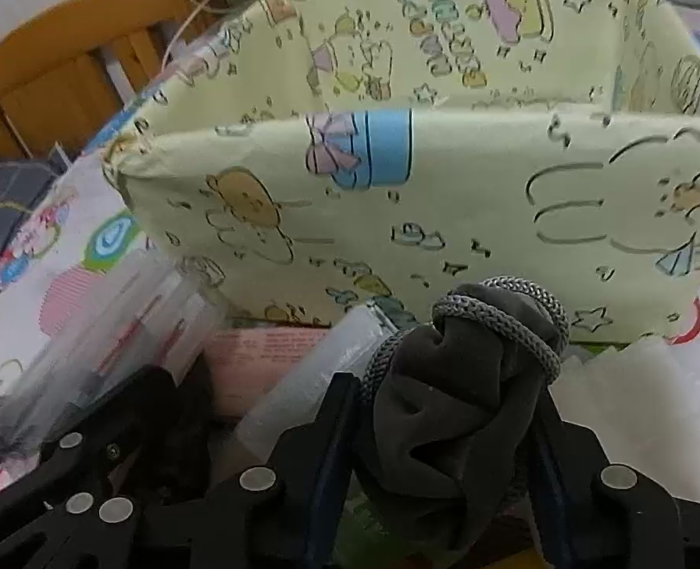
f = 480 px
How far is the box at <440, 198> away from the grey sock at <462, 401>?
0.054 m
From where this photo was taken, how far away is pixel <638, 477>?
0.068 m
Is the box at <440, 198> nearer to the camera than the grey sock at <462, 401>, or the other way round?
the grey sock
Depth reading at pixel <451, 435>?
0.086 m
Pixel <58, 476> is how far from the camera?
0.091 m
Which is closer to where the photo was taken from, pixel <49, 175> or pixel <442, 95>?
pixel <442, 95>
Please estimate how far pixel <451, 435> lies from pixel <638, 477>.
0.036 m
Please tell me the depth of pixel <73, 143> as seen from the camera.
0.884 m
